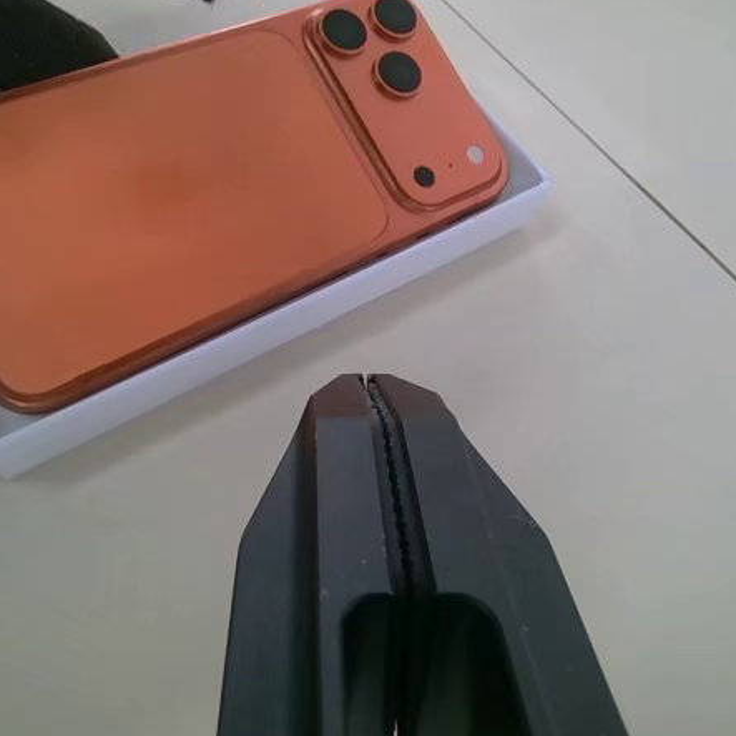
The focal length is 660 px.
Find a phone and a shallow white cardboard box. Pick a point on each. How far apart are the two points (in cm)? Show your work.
Phone: at (326, 95), depth ≈ 18.6 cm
Shallow white cardboard box: at (15, 442), depth ≈ 14.8 cm
Offset in the image plane ≈ 11.7 cm
Depth offset = 18.6 - 14.8 = 3.8 cm
Distance = √(offset in the image plane² + depth offset²) = √(11.7² + 3.8²) = 12.3 cm
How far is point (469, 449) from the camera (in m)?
0.075
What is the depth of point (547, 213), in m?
0.234
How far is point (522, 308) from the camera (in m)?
0.211
